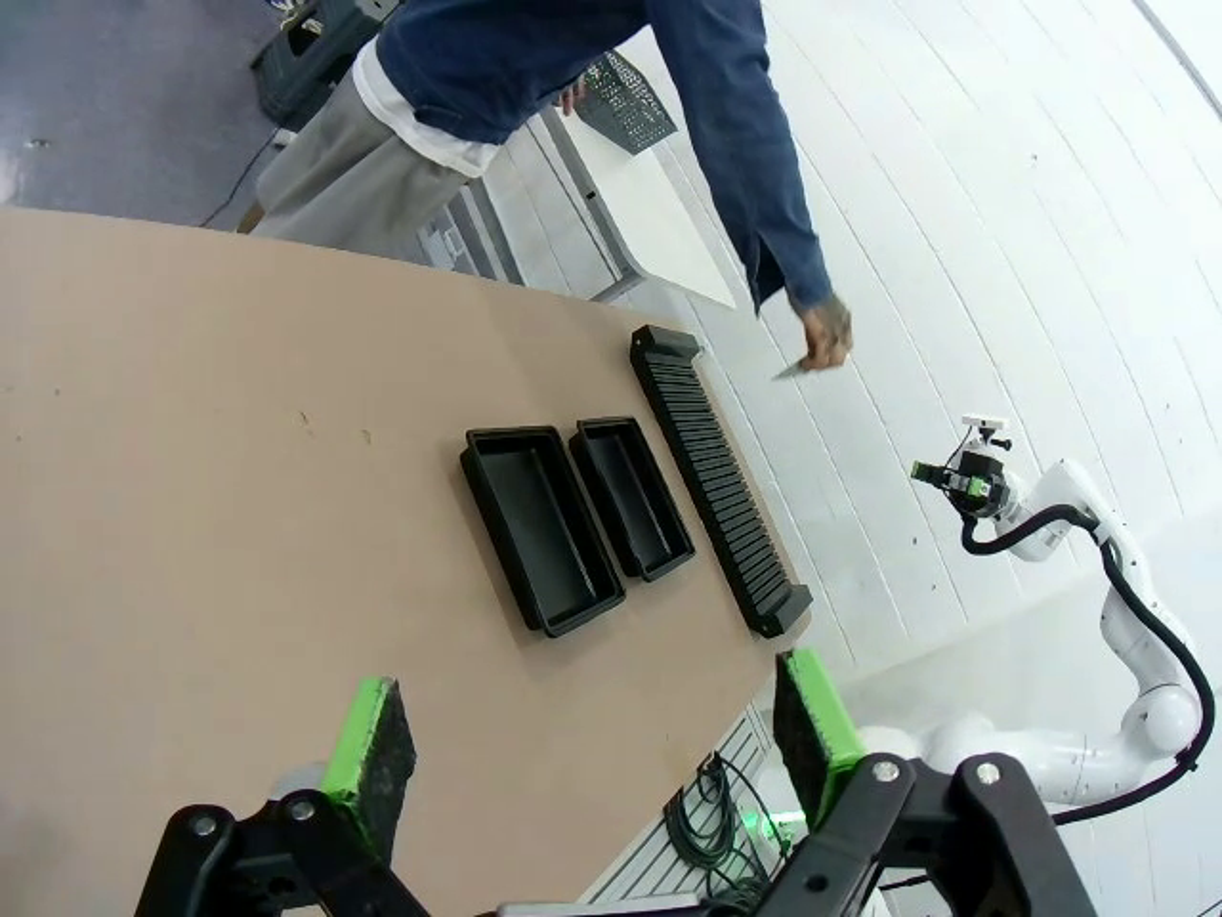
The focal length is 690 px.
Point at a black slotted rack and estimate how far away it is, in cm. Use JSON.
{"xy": [770, 600], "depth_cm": 95.8}
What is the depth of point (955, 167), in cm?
169.1
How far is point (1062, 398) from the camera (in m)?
1.62
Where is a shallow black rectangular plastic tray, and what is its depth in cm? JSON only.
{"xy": [554, 554], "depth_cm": 64.6}
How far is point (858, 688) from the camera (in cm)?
200.2
